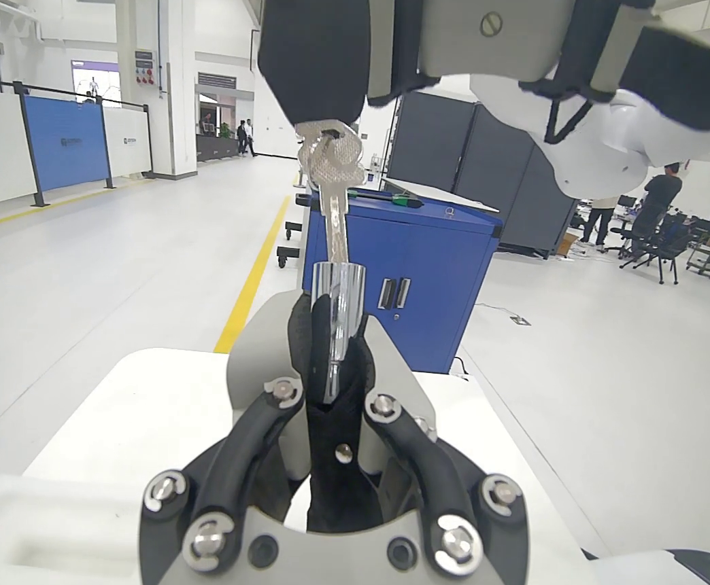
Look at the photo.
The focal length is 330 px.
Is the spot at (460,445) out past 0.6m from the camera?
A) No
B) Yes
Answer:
A) No
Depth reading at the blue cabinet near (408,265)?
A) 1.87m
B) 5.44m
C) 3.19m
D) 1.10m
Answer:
D) 1.10m
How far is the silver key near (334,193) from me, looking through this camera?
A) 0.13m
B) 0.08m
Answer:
A) 0.13m
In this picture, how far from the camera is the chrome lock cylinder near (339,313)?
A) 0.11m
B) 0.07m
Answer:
A) 0.11m
